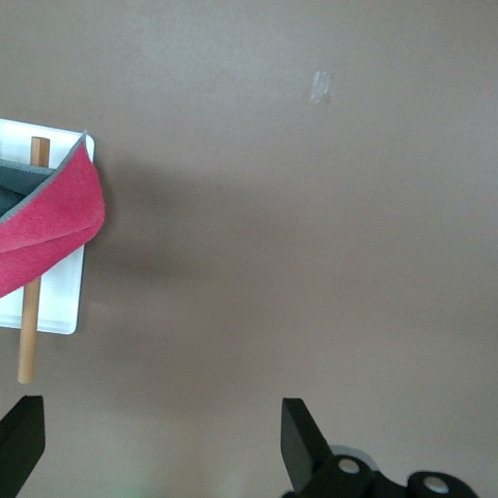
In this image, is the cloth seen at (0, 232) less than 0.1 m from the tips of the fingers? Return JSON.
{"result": false}
